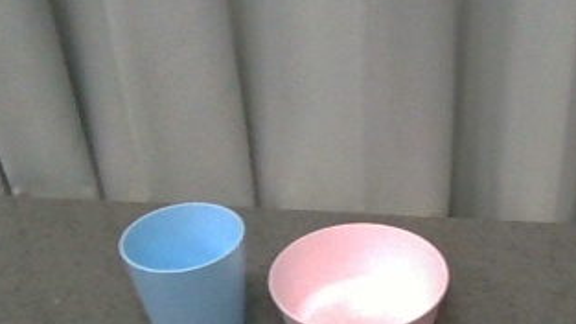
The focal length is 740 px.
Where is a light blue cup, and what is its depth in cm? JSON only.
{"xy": [179, 243], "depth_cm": 51.3}
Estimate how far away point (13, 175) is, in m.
0.664
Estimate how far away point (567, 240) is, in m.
0.619
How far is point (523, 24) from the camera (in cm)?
56.3
